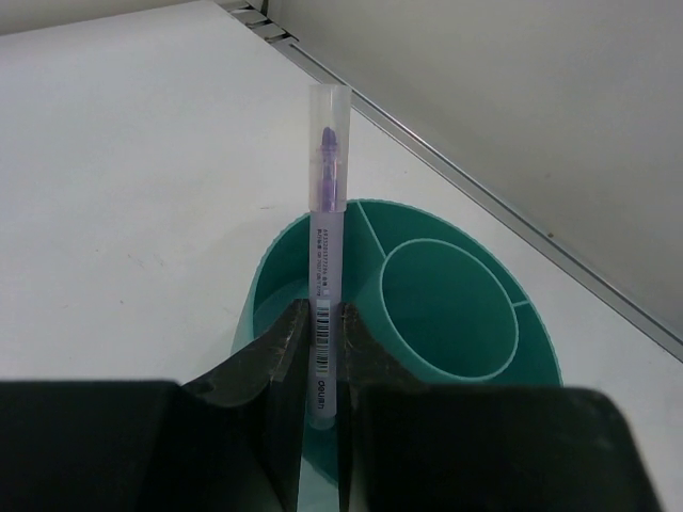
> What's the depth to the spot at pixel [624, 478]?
3.0 centimeters
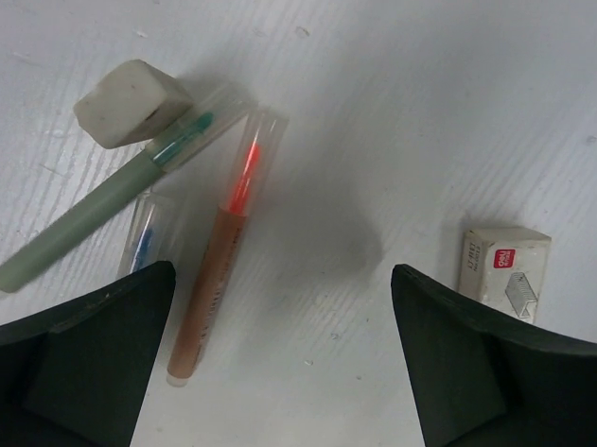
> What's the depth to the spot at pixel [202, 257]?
15.0 centimeters
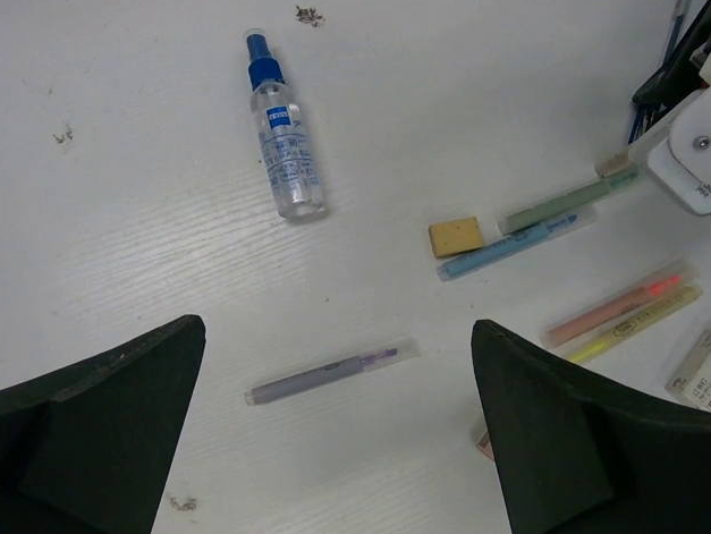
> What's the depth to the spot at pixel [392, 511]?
29.3 centimeters
